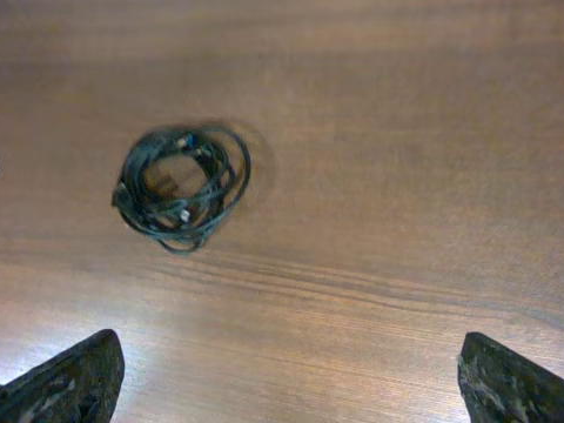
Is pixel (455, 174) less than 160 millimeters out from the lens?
no
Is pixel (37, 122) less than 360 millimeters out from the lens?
no
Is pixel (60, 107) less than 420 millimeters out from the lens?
no
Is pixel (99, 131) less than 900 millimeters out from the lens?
yes
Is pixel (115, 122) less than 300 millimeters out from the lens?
no
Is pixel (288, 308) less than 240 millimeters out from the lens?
no
